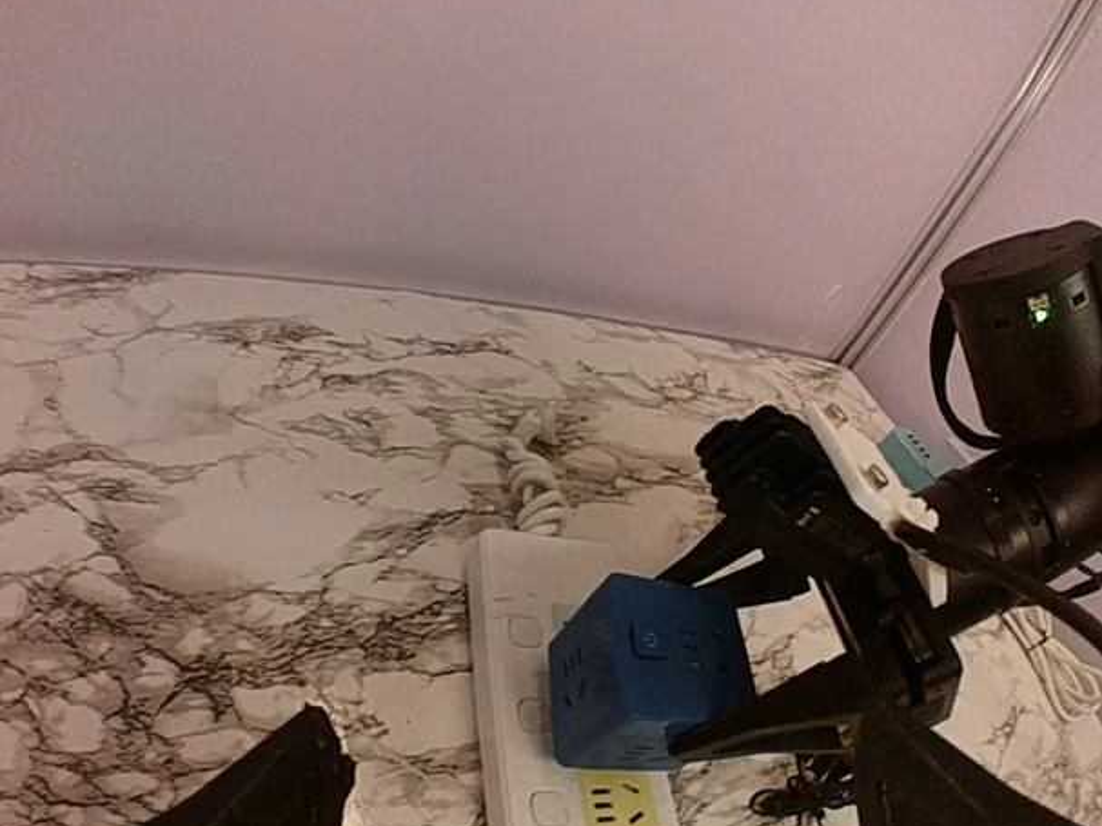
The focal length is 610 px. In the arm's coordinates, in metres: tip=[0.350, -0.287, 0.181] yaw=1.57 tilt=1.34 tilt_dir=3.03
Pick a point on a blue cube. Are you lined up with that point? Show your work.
Blue cube: at (647, 661)
Spot straight below the gripper: below the image
Gap right in the image ≈ 0.054 m
Gap up in the image ≈ 0.066 m
Image right, in the arm's axes = (cos(yaw), sin(yaw)) = (cos(1.57), sin(1.57)) = (0.001, 1.000)
Image up, in the arm's axes = (-sin(yaw), cos(yaw)) = (-1.000, 0.001)
Move = gap right * image right + gap up * image up = 0.054 * (0.001, 1.000) + 0.066 * (-1.000, 0.001) = (-0.066, 0.054) m
Target = tip + move = (0.350, -0.287) + (-0.066, 0.054) = (0.284, -0.233) m
Length of the move = sqrt((-0.066)^2 + 0.054^2) = 0.085 m
Lined up (within 0.02 m)? 0.085 >= 0.02, so no
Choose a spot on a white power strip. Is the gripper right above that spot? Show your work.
White power strip: at (531, 580)
Spot straight below the gripper: below the image
Gap right in the image ≈ 0.032 m
Gap up in the image ≈ 0.143 m
Image right, in the arm's axes = (cos(yaw), sin(yaw)) = (cos(1.57), sin(1.57)) = (0.001, 1.000)
Image up, in the arm's axes = (-sin(yaw), cos(yaw)) = (-1.000, 0.001)
Move = gap right * image right + gap up * image up = 0.032 * (0.001, 1.000) + 0.143 * (-1.000, 0.001) = (-0.143, 0.032) m
Target = tip + move = (0.350, -0.287) + (-0.143, 0.032) = (0.207, -0.255) m
Length of the move = sqrt((-0.143)^2 + 0.032^2) = 0.147 m
Lined up (within 0.02 m)? 0.147 >= 0.02, so no
